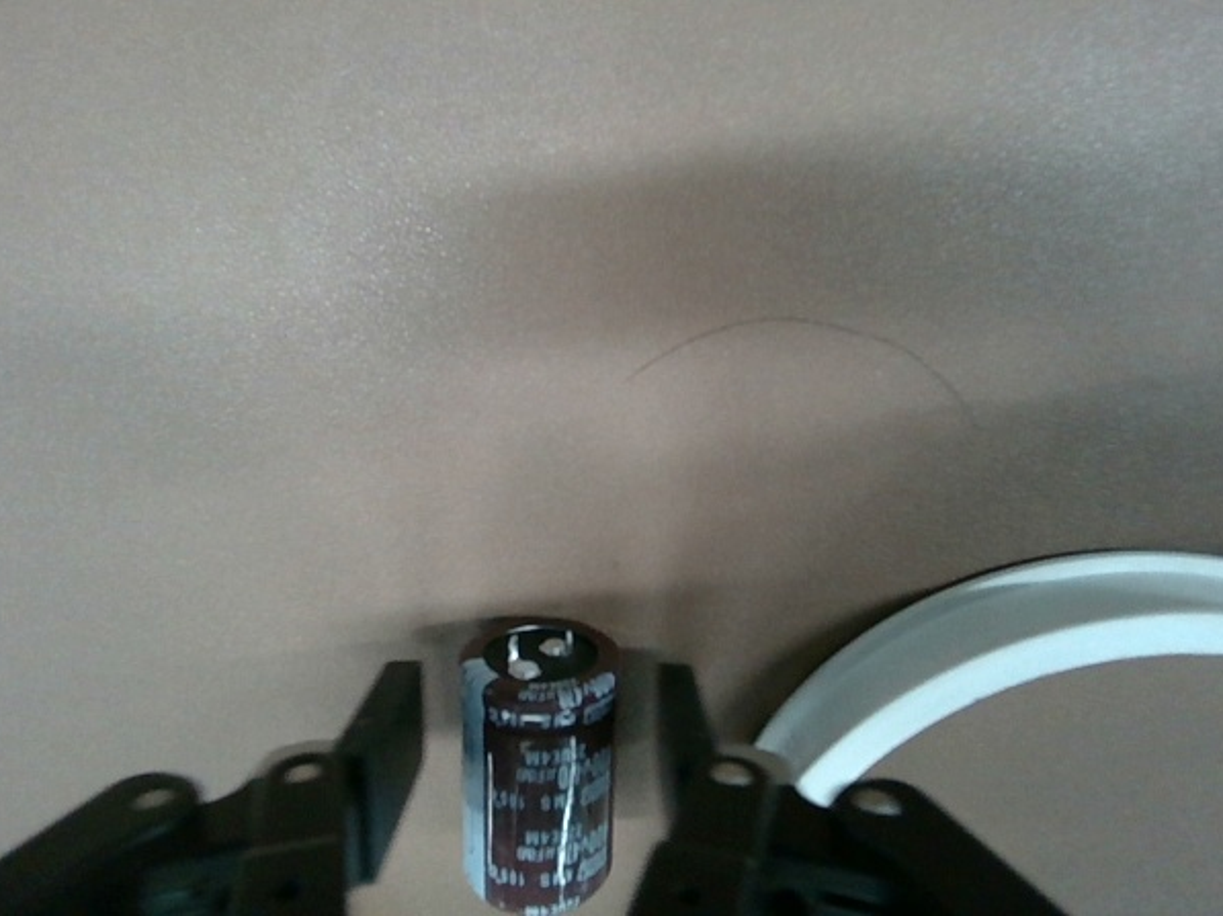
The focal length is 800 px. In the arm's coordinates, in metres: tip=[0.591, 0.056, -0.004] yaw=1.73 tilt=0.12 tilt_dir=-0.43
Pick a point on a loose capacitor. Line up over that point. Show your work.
Loose capacitor: pixel (541, 763)
Where the gripper would land: (536, 733)
Offset right in the picture ≈ 0.005 m
Offset up in the picture ≈ 0.010 m (measured in the arm's xy plane; from this camera angle, the point appears below the landing spot)
Picture right, in the arm's axes = (cos(yaw), sin(yaw)) = (cos(1.73), sin(1.73)) = (-0.159, 0.987)
Picture up, in the arm's axes = (-sin(yaw), cos(yaw)) = (-0.987, -0.159)
Move = offset right * picture right + offset up * picture up = 0.005 * (-0.159, 0.987) + 0.010 * (-0.987, -0.159) = (-0.011, 0.003) m
New position = tip + move = (0.591, 0.056) + (-0.011, 0.003) = (0.580, 0.059) m
Length of the move = sqrt((-0.011)^2 + 0.003^2) = 0.011 m
Lined up before the move (within 0.02 m)? 0.011 < 0.02, so yes
